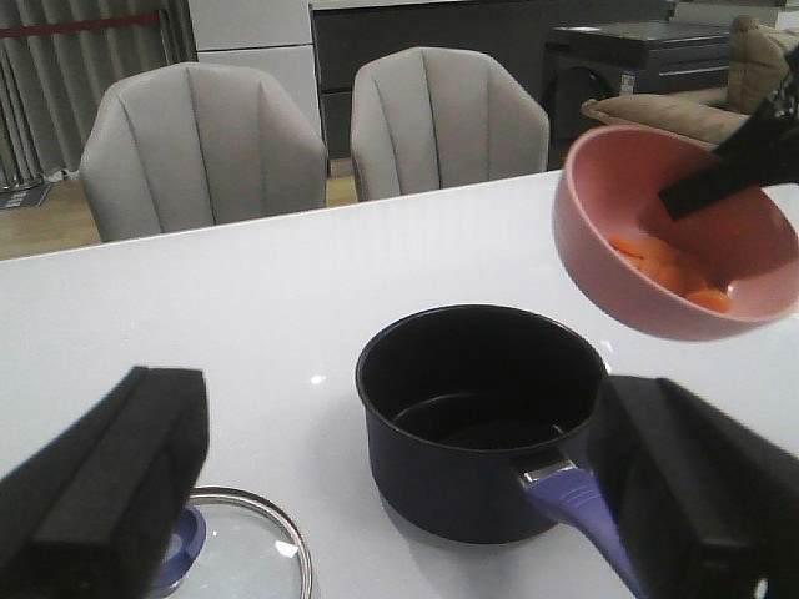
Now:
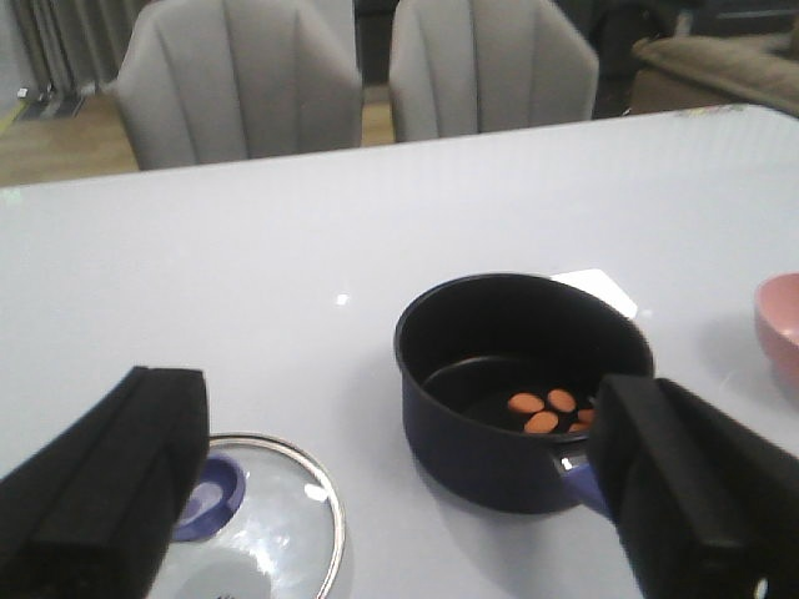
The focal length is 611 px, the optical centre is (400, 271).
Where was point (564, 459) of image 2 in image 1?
[526, 474]
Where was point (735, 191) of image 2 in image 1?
hidden
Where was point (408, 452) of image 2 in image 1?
[376, 493]
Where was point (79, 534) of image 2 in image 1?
on the gripper
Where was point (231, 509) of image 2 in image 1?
[191, 556]
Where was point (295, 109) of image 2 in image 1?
[260, 177]
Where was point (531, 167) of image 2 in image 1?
[489, 216]
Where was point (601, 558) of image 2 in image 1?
[574, 583]
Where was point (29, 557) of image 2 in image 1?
on the gripper
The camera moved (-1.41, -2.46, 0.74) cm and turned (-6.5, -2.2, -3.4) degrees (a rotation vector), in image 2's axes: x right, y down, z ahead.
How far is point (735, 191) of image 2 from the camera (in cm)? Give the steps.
Same point in image 1: hidden, so can't triangulate
Depth by eye ≈ 79.9 cm
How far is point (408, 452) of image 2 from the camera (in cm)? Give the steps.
Same point in image 1: (376, 493)
Lens distortion: small
With the camera's turn undone = (376, 493) rotated by (6.5, 2.2, 3.4) degrees = (389, 416)
Parallax in y = 416 - 452 = -36 px
Pixels from centre = 416 - 271 = 145 px
Depth = (focal length · move down - pixels from centre · move ahead) / parallax = (611 · (-2.46) - 145 · 0.74) / (-36) = (-1503.06 - 107.3) / (-36) = -1610.36 / (-36) = 44.7 cm
